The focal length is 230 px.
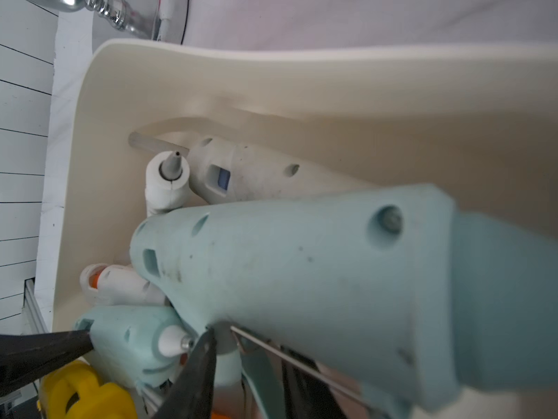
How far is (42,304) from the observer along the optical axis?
0.421 meters

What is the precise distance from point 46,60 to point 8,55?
5.0 centimetres

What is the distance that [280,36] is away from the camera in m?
0.149

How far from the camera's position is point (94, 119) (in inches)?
5.03

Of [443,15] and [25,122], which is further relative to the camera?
[25,122]

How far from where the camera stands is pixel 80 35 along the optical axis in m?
0.306

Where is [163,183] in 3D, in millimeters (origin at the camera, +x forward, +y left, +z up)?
(104, 55, 11)

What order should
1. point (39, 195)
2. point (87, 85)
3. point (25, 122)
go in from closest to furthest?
1. point (87, 85)
2. point (25, 122)
3. point (39, 195)

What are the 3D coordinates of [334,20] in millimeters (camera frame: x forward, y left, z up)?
(135, -30, 98)

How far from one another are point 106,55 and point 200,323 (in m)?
0.120

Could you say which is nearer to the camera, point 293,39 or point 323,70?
point 323,70

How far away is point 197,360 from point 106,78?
133 millimetres

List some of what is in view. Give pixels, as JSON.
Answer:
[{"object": "small mint gun", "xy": [127, 340]}]

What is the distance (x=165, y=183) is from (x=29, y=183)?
0.570m

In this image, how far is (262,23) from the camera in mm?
155

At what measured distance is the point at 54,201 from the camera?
385 mm

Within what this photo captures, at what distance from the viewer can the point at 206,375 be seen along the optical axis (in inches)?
2.74

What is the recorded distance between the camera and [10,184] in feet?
1.341
